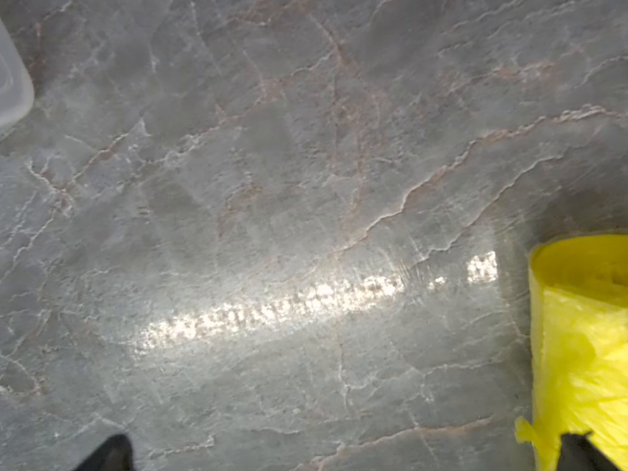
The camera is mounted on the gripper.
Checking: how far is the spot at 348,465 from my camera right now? Approximately 21.8cm.
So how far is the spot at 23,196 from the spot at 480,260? Approximately 17.5cm.
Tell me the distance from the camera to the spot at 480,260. Approximately 17.2cm.
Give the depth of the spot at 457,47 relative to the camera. Approximately 14.5cm.
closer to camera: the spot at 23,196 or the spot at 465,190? The spot at 465,190.
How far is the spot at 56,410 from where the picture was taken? Approximately 22.9cm.
